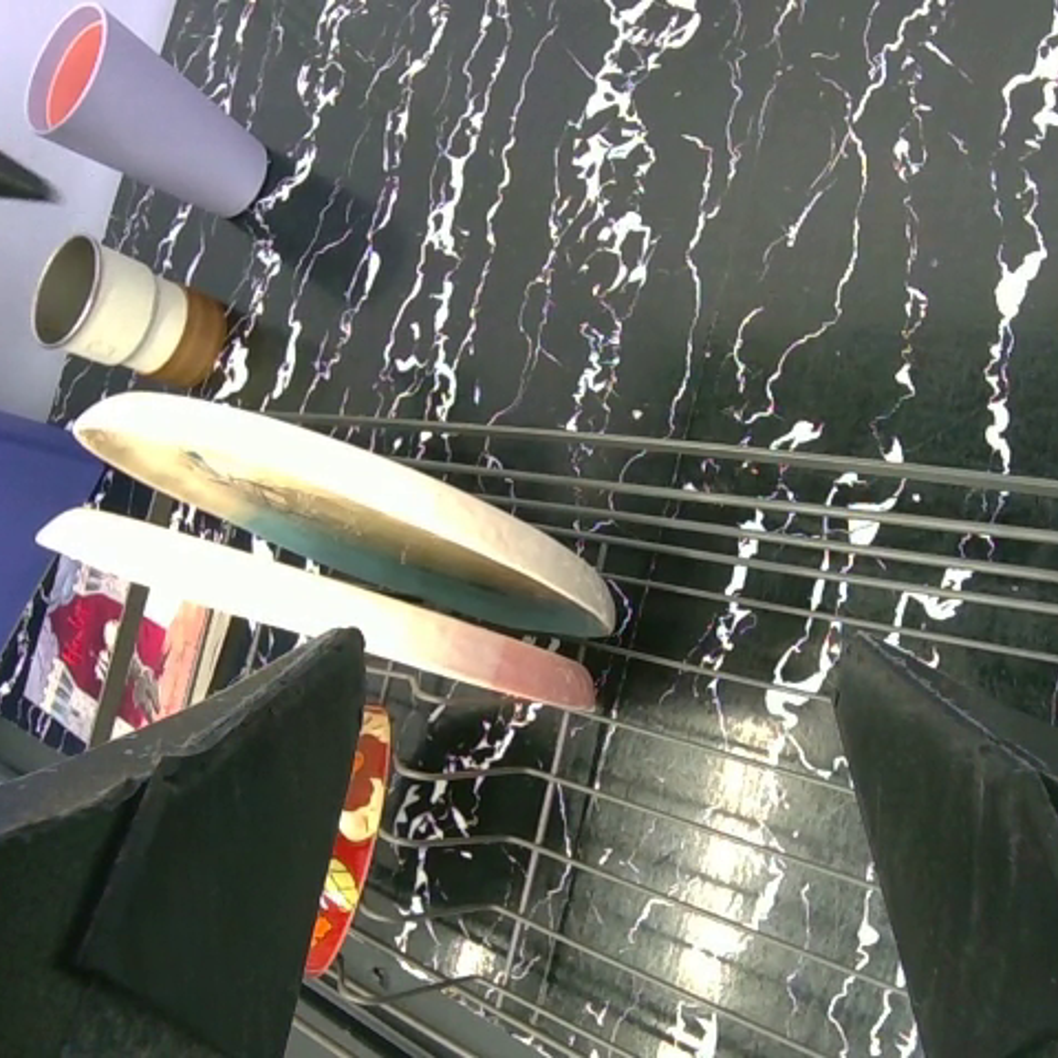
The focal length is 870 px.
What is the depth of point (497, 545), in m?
0.26
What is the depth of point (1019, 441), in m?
0.32
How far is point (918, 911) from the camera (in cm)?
11.0
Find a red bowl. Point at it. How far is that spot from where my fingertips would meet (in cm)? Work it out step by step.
Where the fingertips would meet: pixel (591, 651), depth ≈ 14.9 cm
Red bowl: pixel (360, 821), depth ≈ 33.2 cm
Ahead = object depth − fingertip depth = 33.2 − 14.9 = 18.3 cm
Right of the fingertips ≈ -9.1 cm
Down from the fingertips ≈ 9.0 cm
Total distance = √(ahead² + right² + down²) = √(18.3² + (-9.1)² + 9.0²) = 22.3 cm
